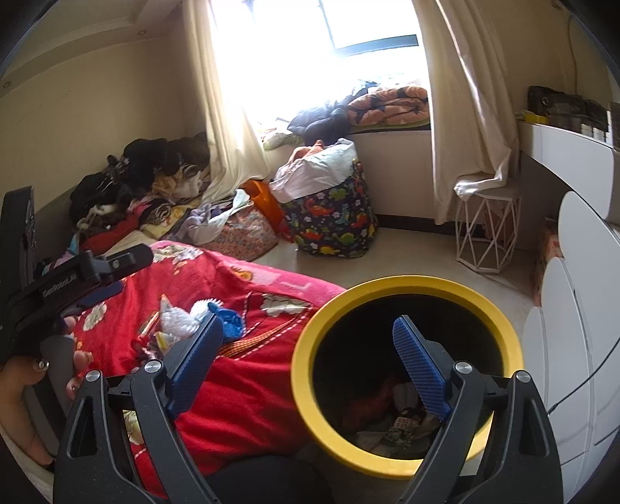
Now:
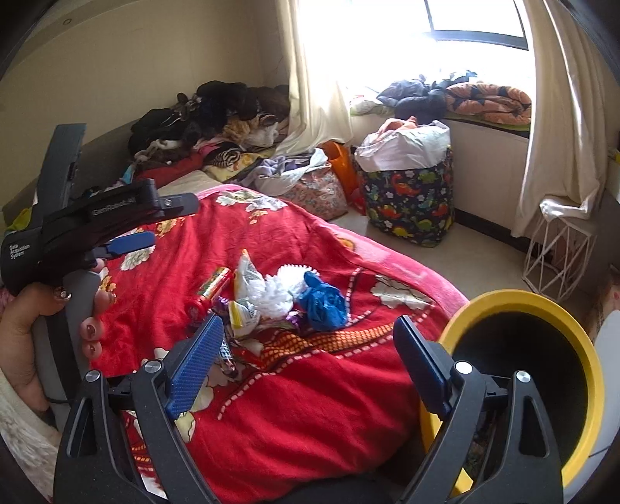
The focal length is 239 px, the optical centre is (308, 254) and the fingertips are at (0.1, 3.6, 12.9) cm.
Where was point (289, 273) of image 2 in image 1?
[198, 306]
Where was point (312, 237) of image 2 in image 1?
[216, 276]
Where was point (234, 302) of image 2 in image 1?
[159, 333]
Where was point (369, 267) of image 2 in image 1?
[257, 289]
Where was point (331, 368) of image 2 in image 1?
[228, 367]
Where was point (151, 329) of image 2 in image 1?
[112, 366]
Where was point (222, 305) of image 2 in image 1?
[153, 337]
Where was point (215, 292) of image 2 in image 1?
[150, 330]
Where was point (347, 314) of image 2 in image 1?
[243, 328]
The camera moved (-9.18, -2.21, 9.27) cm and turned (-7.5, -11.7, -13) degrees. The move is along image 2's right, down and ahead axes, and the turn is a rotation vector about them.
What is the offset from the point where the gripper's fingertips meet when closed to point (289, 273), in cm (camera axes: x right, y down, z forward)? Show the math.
Same point in image 1: (198, 306)
Lens distortion: too large to triangulate
Depth ≈ 31.0 cm
Right of the camera = (x - centre x) × depth / focal length = (289 - 308) × 31.0 / 239 = -2.5 cm
Down from the camera = (y - centre y) × depth / focal length = (273 - 254) × 31.0 / 239 = 2.5 cm
From the fingertips = (right, down, depth) - fingertips = (-2.5, 2.5, 31.0) - (0.1, 3.6, 12.9) = (-2.6, -1.1, 18.1) cm
Between the fingers? no
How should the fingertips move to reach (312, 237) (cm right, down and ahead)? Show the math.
Same point in image 1: (216, 276)
Lens distortion: too large to triangulate
Depth ≈ 37.4 cm
Right of the camera = (x - centre x) × depth / focal length = (312 - 308) × 37.4 / 239 = 0.6 cm
Down from the camera = (y - centre y) × depth / focal length = (237 - 254) × 37.4 / 239 = -2.7 cm
From the fingertips = (right, down, depth) - fingertips = (0.6, -2.7, 37.4) - (0.1, 3.6, 12.9) = (0.5, -6.3, 24.5) cm
Between the fingers? no
